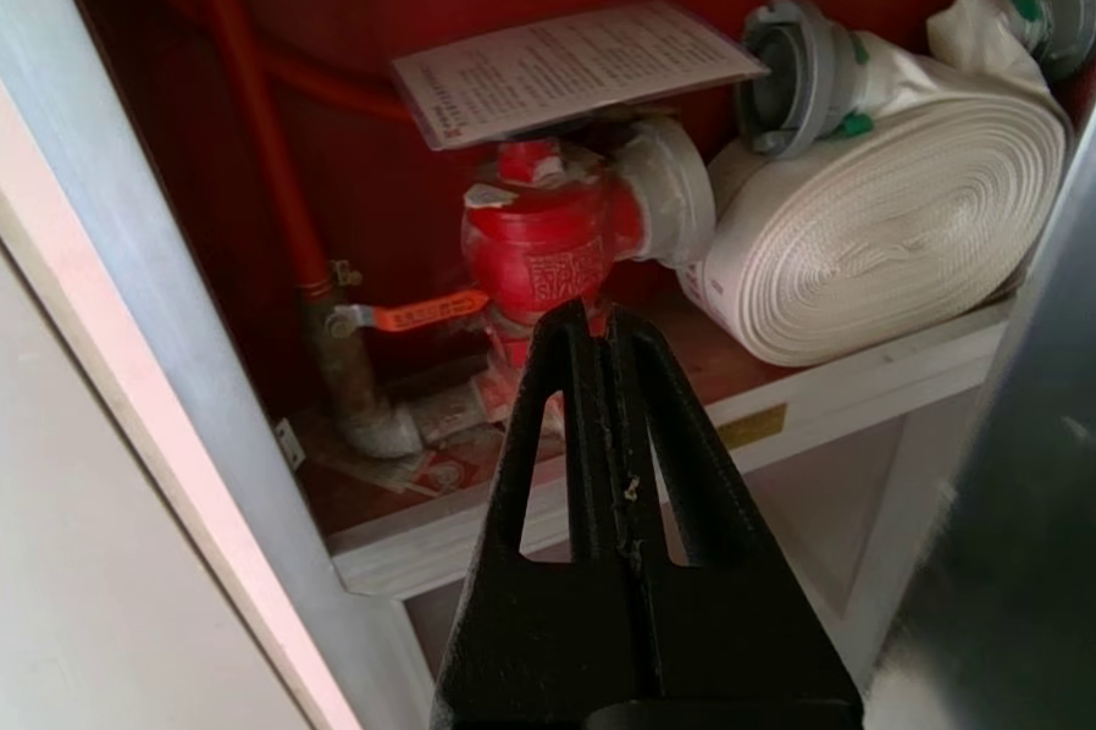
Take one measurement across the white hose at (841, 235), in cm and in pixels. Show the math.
Physical size ≈ 29.7 cm
Edge pixels: (731, 331), (1035, 69)
Apparent size = √((1035 − 731)² + (331 − 69)²) = 401 px
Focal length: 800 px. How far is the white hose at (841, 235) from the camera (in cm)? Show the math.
Distance = focal length × physical size / apparent size = 800 × 29.7 / 401 = 59.3 cm
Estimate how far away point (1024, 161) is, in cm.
60.3
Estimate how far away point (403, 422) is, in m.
0.609
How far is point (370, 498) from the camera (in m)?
0.595
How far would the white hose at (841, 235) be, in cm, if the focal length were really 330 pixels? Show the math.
Distance = focal length × physical size / apparent size = 330 × 29.7 / 401 = 24.4 cm
